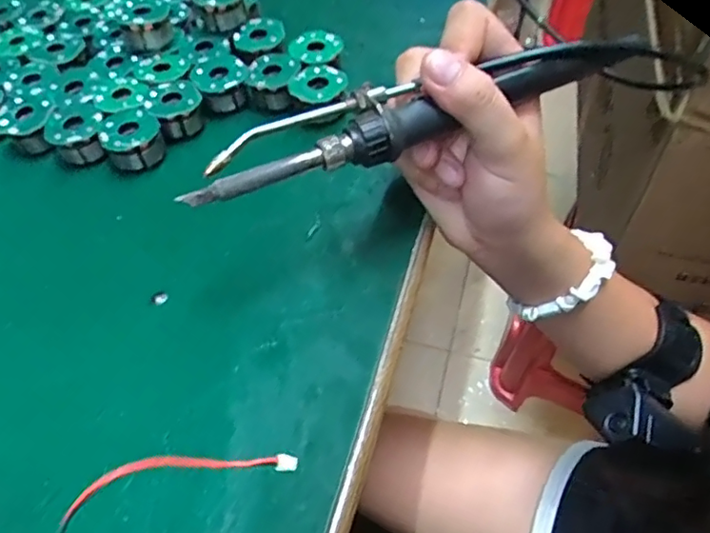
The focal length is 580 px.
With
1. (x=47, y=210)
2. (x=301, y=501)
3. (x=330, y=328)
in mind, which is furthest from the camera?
(x=47, y=210)

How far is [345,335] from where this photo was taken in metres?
0.251

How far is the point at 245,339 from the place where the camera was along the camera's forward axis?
25.4 centimetres

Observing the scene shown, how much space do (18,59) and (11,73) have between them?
0.016 meters

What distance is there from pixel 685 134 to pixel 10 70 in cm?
43.5

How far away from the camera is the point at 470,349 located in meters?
1.098

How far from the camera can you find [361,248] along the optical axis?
28.1cm

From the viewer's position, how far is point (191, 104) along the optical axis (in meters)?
0.326

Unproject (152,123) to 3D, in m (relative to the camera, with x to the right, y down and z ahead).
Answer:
(-0.111, -0.079, 0.316)

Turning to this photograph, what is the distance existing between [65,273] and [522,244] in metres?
0.229

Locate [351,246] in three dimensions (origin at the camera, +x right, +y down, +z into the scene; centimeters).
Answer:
(-0.2, -1.0, 28.3)

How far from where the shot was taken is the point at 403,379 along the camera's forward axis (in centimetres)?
116.5

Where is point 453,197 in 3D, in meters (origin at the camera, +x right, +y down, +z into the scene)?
(0.046, -0.033, 0.272)

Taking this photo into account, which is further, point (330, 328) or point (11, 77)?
point (11, 77)

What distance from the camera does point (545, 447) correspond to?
445 mm

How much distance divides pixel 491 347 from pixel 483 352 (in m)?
0.017

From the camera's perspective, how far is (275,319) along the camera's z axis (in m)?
0.258

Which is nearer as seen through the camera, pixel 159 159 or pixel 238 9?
pixel 159 159

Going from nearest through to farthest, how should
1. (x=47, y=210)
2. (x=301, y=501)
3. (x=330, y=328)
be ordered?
(x=301, y=501)
(x=330, y=328)
(x=47, y=210)

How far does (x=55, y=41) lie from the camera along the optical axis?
368 mm

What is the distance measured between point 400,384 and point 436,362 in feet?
0.306

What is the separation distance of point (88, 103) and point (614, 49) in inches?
10.85

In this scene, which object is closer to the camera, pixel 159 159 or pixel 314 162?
pixel 314 162
